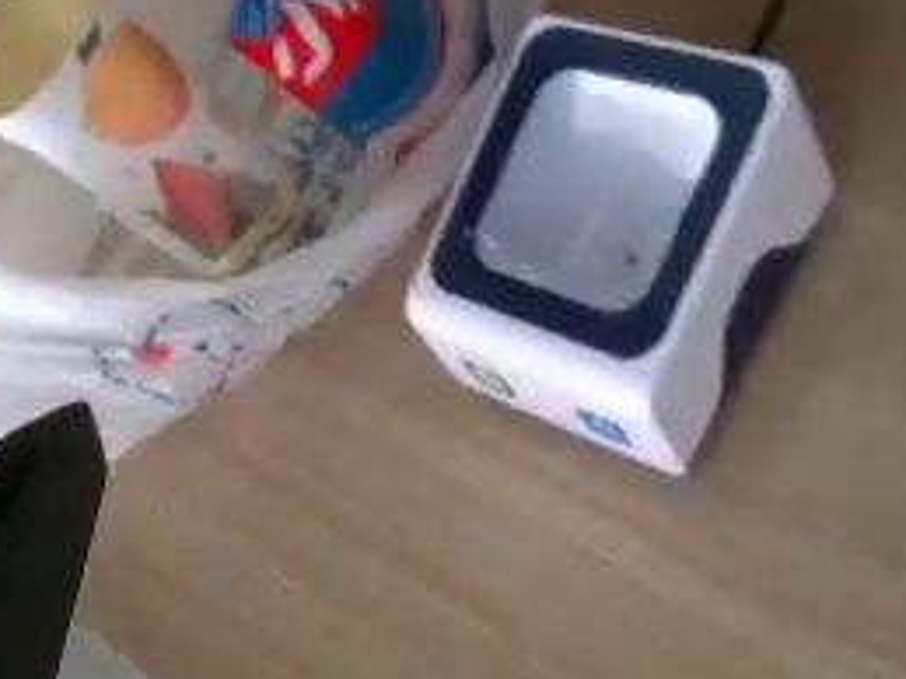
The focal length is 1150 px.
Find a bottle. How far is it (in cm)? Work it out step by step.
Location: (54, 68)
Edge pixels: (7, 134), (118, 17)
Span in the image = √((118 − 7)² + (134 − 17)²) = 161 px
Real span ≈ 5.3 cm
Distance from the camera = focal length × real span / span in the image = 1150 × 5.3 / 161 = 37.9 cm
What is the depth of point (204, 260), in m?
0.464
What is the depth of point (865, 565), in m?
0.339
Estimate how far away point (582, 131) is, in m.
0.350
